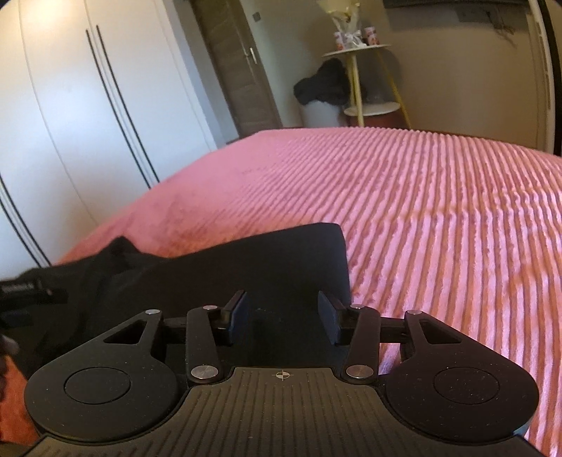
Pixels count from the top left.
What's the camera depth reading for point (x=476, y=304), in centimetres?
approximately 14.3 cm

Point to the bedspread, then give the depth in centimetres. Don't guess: give "None" if it isn't shown.
(x=439, y=229), 21.4 cm

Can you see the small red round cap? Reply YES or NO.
NO

